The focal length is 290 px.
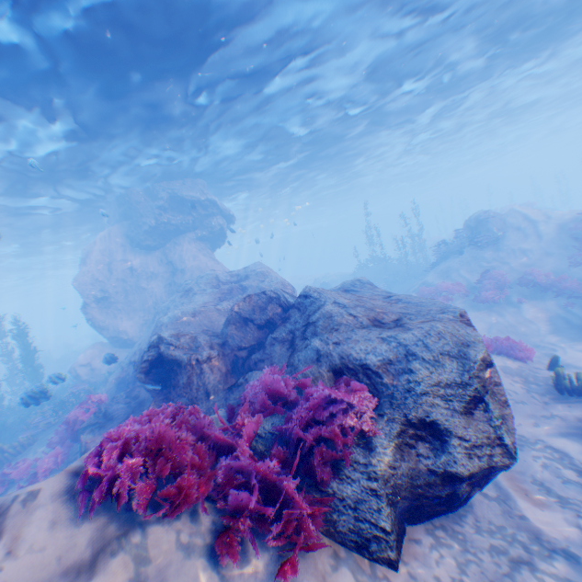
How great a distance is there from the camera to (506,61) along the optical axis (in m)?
16.9

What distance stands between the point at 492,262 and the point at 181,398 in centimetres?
1846

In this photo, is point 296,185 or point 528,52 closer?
point 528,52

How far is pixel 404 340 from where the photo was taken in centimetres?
498

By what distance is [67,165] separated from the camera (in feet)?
50.1

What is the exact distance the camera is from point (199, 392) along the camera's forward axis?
655 centimetres

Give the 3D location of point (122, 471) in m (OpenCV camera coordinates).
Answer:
(-1.55, 1.66, 2.73)

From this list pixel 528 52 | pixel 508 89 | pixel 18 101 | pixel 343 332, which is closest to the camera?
pixel 343 332

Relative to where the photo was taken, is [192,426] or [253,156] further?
[253,156]

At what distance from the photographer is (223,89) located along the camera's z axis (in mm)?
12616

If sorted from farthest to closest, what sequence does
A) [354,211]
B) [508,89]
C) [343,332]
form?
[354,211], [508,89], [343,332]

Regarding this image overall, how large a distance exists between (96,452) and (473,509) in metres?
5.10

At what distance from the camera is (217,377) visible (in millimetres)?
6693

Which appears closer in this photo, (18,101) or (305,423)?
(305,423)

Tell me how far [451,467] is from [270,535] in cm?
239

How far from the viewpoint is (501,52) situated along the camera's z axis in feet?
52.1

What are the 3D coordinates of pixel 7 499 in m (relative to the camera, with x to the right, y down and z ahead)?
(-2.64, 1.95, 2.77)

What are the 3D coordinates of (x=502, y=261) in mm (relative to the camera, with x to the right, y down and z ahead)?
(12272, -1704, 16992)

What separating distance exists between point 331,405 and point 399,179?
4768 centimetres

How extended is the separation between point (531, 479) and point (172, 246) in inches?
828

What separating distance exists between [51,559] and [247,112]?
16.8 metres

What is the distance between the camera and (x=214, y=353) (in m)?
7.10

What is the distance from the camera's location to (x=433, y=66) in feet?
50.4
